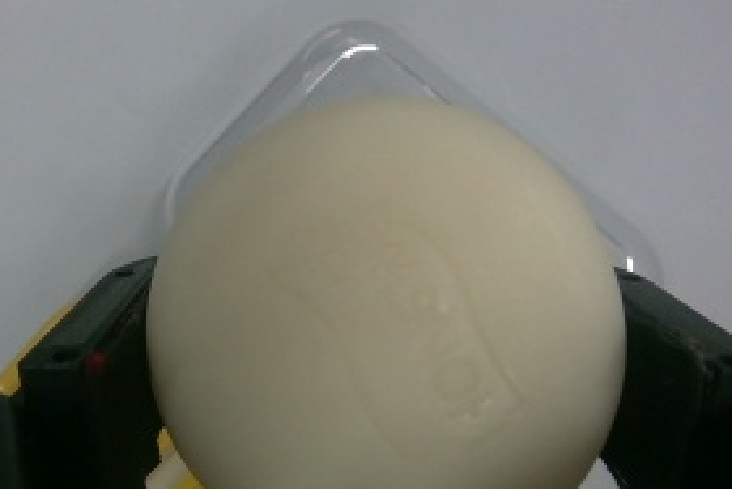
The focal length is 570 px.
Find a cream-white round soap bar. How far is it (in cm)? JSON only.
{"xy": [388, 320], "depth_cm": 7.0}
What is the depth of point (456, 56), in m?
0.186
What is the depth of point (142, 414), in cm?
8.0
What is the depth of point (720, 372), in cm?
6.6
